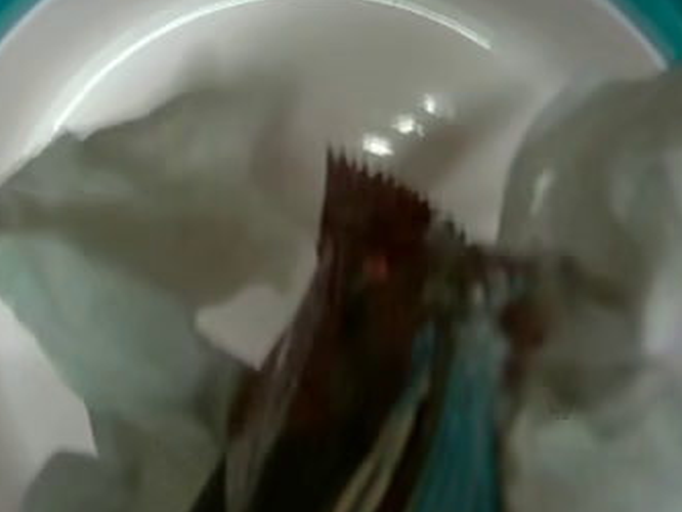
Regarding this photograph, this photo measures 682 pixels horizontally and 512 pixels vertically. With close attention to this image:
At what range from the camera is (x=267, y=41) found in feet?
0.44

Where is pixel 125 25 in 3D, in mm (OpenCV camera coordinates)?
(-44, -47, 130)

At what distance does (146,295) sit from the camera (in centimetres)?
14.8

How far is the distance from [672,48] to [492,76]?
0.141ft

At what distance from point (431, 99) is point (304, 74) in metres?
0.03

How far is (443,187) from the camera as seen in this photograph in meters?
0.14

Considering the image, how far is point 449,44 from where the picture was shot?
137 mm

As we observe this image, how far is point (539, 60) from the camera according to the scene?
0.14m

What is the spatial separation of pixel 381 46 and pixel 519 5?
27mm

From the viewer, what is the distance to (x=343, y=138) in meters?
0.14

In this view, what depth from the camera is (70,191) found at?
142 mm

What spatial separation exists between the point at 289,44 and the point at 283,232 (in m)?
0.04

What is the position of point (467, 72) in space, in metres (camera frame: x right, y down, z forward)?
(0.026, -0.038, 0.138)

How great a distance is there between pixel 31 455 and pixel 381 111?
10.9cm

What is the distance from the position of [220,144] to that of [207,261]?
0.03 m

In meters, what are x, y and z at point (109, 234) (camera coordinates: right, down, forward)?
(-0.052, -0.005, 0.146)

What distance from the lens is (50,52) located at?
12.8cm

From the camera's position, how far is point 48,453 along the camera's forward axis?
0.14 metres
